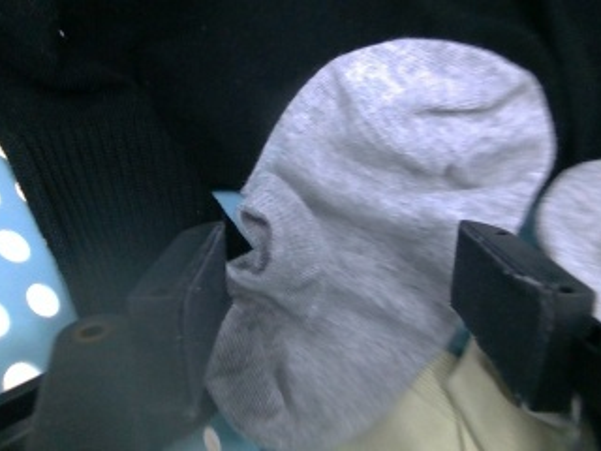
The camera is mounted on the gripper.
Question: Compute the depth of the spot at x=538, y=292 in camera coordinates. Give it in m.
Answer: 0.066 m

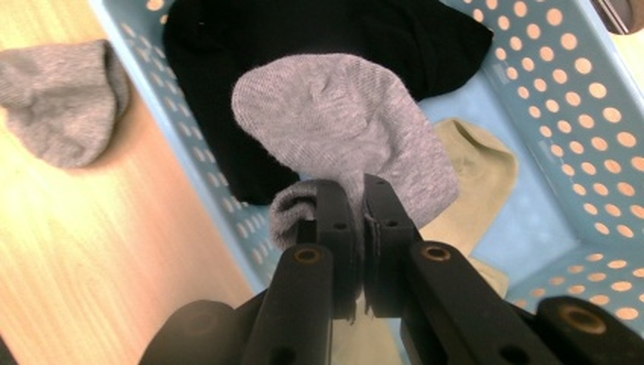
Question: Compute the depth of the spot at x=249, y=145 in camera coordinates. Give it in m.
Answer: 0.206 m

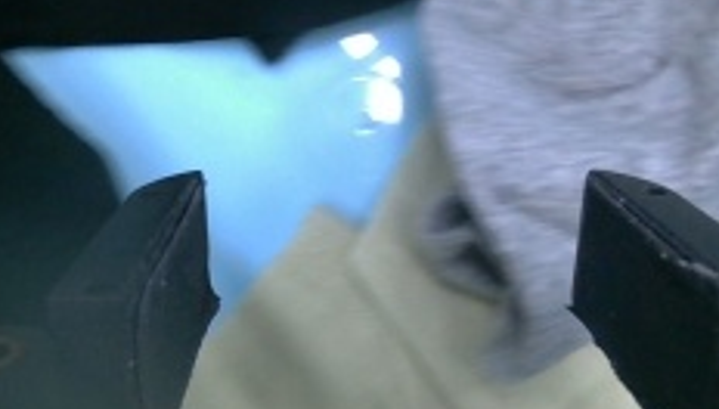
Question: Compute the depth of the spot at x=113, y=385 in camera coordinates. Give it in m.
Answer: 0.068 m

